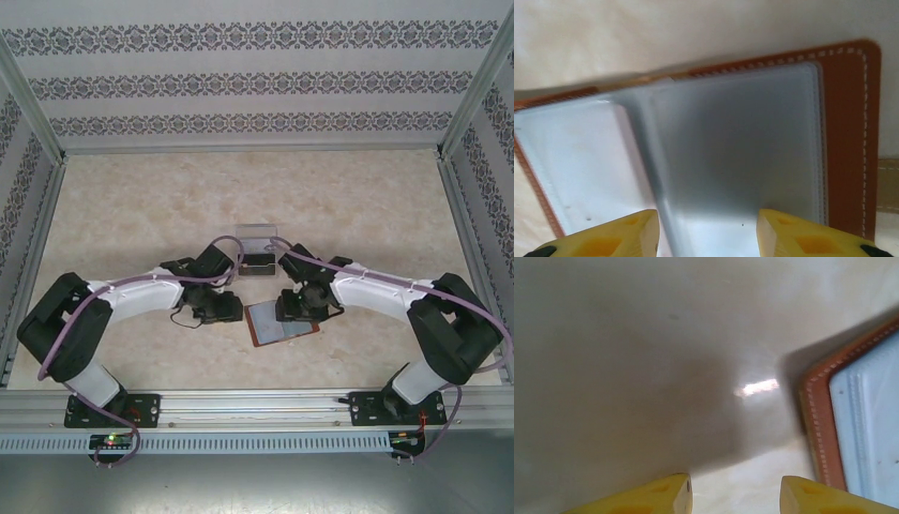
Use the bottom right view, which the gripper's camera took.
How close are the fingertips to the card holder at pixel (820,418), distance-wise? about 3.7cm
